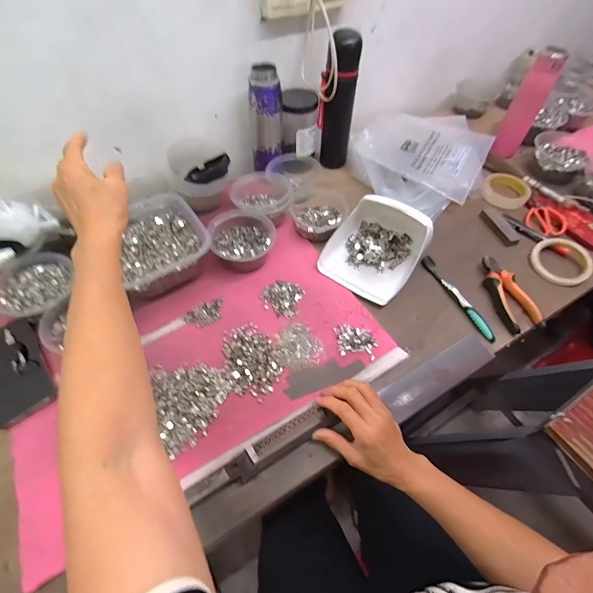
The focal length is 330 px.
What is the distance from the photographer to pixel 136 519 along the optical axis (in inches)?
8.28

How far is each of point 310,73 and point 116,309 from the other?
0.62 meters

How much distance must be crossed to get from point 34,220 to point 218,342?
1.192 feet

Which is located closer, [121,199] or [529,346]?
[121,199]

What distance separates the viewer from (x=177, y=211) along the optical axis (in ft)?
1.93

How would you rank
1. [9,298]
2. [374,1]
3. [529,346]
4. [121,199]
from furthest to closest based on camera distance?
[529,346]
[374,1]
[9,298]
[121,199]

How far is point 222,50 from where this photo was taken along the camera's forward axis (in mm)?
605

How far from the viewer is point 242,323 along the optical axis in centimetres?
52.6

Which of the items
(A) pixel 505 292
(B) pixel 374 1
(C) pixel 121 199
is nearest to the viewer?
(C) pixel 121 199

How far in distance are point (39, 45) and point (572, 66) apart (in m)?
1.41

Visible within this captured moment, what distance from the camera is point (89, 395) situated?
25.2 cm

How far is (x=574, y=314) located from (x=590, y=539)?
761 mm

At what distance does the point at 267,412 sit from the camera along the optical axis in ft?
1.48

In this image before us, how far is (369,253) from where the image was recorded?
0.60m

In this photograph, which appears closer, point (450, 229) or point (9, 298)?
point (9, 298)

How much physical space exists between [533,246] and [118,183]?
72.7 cm

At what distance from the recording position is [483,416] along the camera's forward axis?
112.3cm

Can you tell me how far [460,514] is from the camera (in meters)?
0.38

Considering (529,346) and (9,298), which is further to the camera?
(529,346)

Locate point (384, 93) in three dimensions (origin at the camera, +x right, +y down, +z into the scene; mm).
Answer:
(266, -615, 987)

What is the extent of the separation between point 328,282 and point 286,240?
0.12 m

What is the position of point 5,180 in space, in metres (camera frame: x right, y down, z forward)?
(-0.479, -0.191, 0.538)

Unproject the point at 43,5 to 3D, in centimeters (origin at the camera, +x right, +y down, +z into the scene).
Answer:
(-35.0, -40.2, 45.2)
